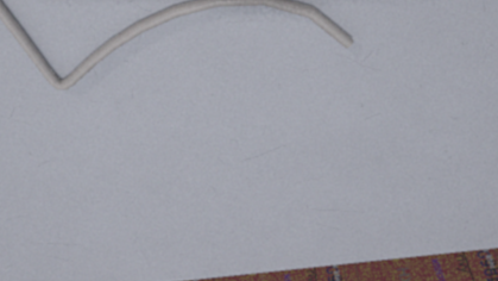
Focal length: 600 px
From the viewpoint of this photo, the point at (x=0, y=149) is 337 millimeters away.
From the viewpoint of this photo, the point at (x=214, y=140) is 339 millimeters away.
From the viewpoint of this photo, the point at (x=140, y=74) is 304 millimeters away.
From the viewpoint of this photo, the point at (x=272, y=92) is 317 millimeters away.
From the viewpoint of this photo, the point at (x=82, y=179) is 358 millimeters away.
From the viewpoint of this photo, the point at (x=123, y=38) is 282 millimeters away.
